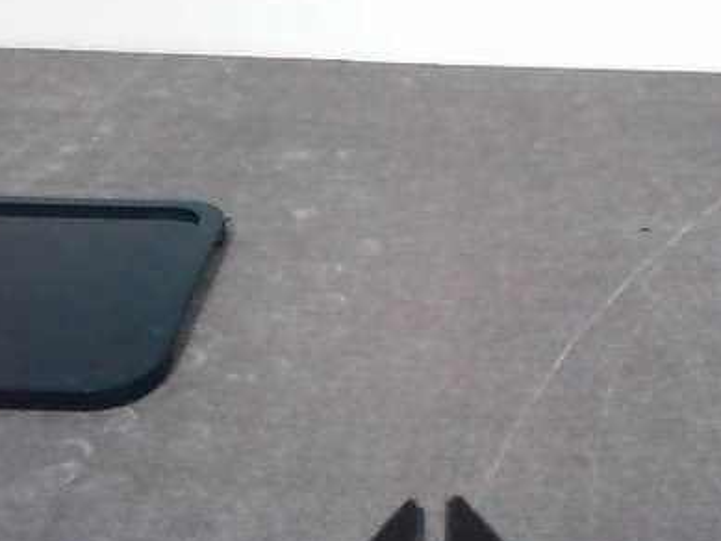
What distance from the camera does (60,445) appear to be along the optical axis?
30.4 centimetres

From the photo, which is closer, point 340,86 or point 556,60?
point 340,86

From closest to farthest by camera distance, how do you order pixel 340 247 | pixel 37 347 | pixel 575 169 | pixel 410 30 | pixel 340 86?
pixel 37 347, pixel 340 247, pixel 575 169, pixel 340 86, pixel 410 30

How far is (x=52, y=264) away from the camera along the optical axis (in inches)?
16.04

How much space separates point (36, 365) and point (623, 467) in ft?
0.746

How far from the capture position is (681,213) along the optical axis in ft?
1.539

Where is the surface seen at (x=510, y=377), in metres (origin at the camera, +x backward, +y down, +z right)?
(-0.337, 0.044, 0.061)

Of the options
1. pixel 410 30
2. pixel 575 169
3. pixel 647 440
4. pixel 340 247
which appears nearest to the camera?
pixel 647 440

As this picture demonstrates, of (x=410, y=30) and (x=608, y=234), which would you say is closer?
(x=608, y=234)

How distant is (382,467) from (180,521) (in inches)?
2.74

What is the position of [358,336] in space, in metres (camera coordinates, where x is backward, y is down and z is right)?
(-0.363, 0.029, -0.001)

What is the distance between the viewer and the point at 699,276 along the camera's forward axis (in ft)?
1.339

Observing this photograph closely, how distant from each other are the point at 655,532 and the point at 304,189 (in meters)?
0.293

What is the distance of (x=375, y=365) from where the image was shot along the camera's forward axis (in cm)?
34.5

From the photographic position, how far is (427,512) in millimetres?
274

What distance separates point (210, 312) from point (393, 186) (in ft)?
0.531

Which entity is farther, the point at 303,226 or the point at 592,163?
the point at 592,163

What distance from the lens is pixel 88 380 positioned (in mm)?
323

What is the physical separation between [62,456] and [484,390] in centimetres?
15.8

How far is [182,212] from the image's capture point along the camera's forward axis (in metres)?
0.449

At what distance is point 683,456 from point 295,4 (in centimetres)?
51.5

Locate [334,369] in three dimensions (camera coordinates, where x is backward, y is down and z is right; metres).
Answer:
(-0.342, 0.041, -0.011)

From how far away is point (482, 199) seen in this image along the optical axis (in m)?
0.484
